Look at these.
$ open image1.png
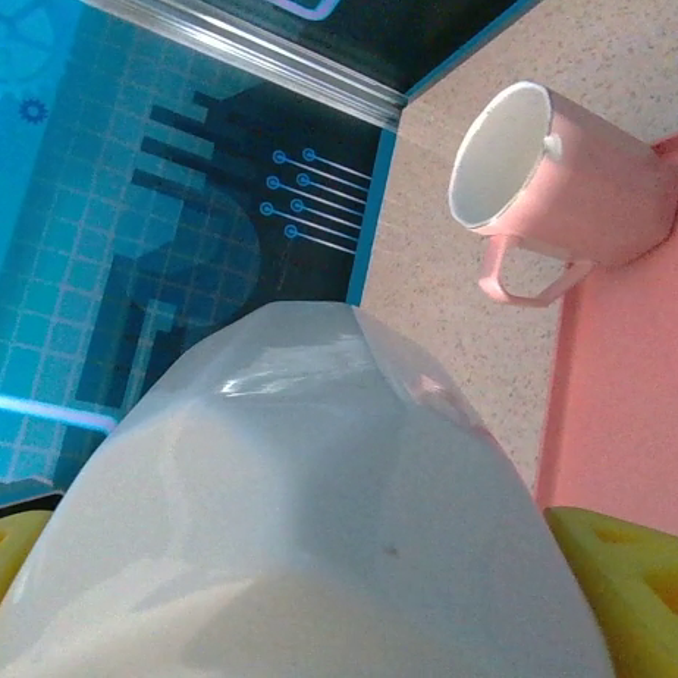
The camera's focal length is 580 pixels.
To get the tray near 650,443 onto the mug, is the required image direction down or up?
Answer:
up
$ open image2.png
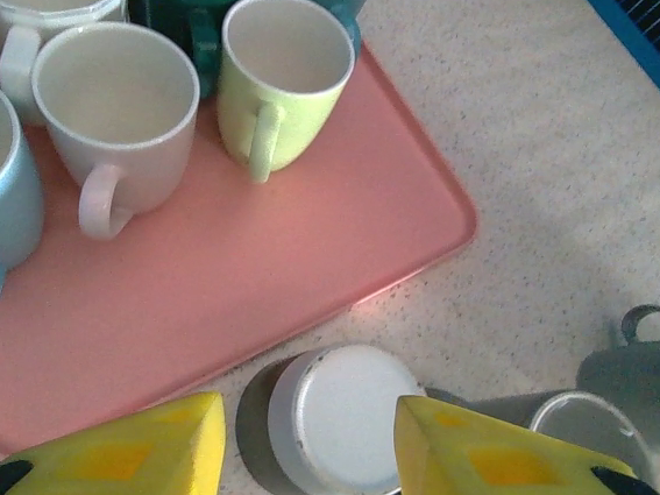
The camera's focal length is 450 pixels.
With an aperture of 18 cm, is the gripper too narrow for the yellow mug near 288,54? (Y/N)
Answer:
N
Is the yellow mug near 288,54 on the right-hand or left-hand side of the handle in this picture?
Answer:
right
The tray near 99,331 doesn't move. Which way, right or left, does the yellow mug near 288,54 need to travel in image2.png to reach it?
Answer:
left
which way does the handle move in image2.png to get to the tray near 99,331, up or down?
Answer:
down
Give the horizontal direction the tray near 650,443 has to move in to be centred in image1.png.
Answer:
left
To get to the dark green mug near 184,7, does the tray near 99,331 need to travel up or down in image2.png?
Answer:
up
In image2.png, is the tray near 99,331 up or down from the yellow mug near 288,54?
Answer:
down
